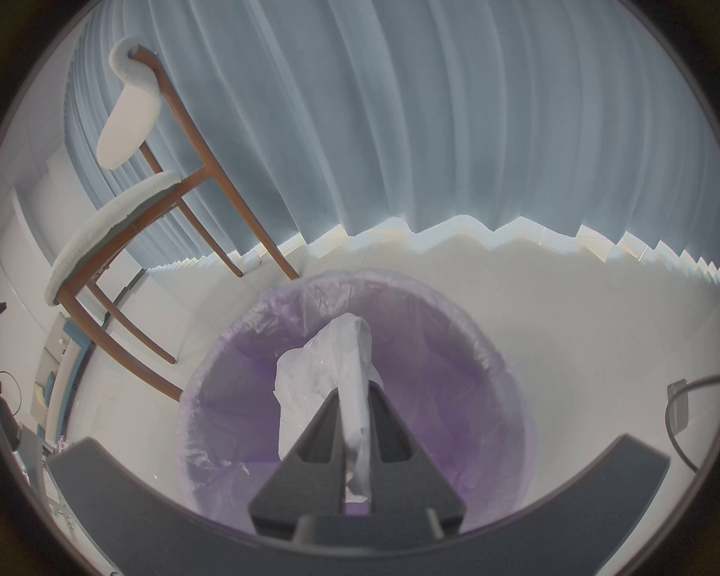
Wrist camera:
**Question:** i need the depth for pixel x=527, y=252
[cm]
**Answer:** 39.8

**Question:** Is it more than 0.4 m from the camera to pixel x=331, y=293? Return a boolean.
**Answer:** False

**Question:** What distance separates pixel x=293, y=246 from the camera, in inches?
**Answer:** 29.1

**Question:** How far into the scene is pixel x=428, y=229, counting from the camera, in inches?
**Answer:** 22.4

